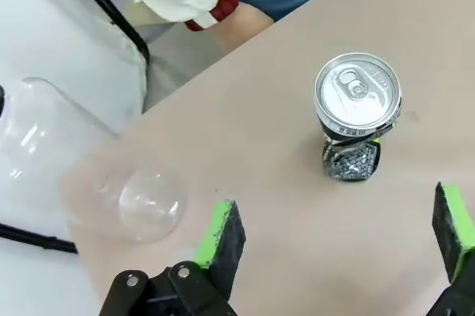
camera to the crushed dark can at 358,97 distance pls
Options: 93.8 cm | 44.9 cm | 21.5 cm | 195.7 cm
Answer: 21.5 cm
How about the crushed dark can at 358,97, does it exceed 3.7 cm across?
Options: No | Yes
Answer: Yes
